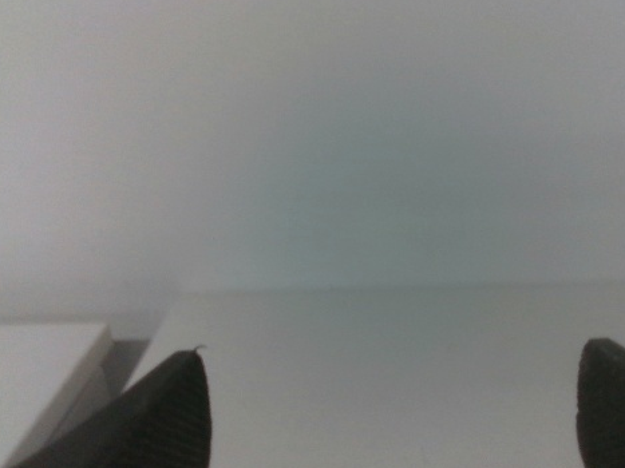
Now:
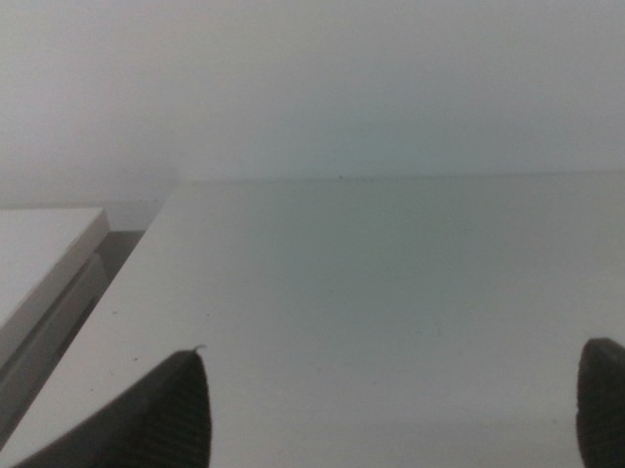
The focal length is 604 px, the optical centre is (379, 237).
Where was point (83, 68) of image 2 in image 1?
[95, 194]
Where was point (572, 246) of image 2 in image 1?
[548, 360]
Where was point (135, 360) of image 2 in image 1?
out of view
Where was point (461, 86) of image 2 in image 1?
[442, 206]
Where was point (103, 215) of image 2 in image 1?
[107, 330]
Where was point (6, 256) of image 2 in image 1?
[16, 375]
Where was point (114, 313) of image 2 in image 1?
hidden
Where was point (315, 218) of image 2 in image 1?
[308, 331]
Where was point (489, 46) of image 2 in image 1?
[466, 171]
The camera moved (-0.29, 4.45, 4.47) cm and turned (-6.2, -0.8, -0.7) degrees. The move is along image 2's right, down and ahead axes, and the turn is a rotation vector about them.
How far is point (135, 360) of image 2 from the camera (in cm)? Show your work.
Match in image 1: out of view, so can't triangulate
Depth ≈ 39.3 cm
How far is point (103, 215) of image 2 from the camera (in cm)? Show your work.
Match in image 1: (107, 330)
Lens distortion: small
Without the rotation = (107, 330) rotated by (6.2, 0.8, 0.7) degrees = (119, 260)
Disparity in y = 260 - 215 = 45 px
Pixels from centre = 260 - 237 = 23 px
Depth = (focal length · move down - pixels from centre · move ahead) / disparity = (604 · 4.45 - 23 · 4.47) / 45 = (2687.8 - 102.81) / 45 = 2584.99 / 45 = 57.4 cm
